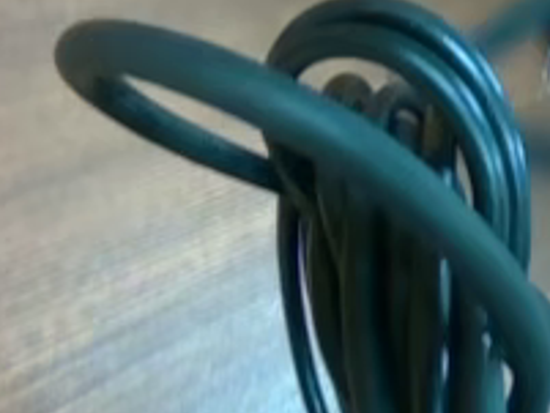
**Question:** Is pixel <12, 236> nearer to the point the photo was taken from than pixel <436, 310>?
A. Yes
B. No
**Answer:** B.

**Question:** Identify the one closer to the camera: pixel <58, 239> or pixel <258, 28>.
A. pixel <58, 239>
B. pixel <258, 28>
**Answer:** A.

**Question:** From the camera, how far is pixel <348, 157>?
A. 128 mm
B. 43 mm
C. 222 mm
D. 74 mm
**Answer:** D.

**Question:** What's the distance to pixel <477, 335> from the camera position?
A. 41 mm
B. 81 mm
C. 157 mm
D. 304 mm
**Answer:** B.

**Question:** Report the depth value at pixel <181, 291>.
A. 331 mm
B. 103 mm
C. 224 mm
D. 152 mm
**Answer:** A.

